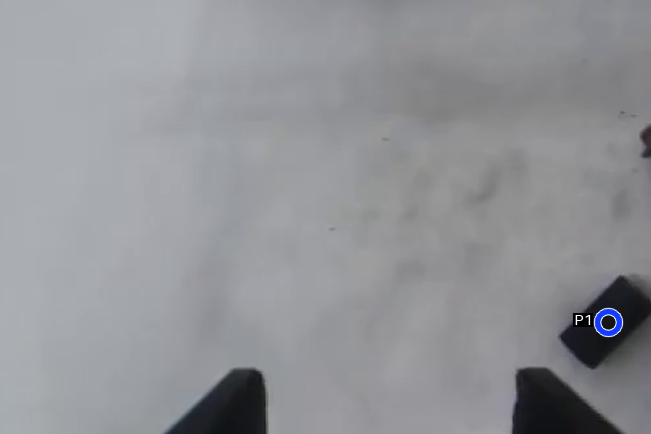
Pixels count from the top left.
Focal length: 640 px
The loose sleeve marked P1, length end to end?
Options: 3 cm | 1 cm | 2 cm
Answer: 3 cm
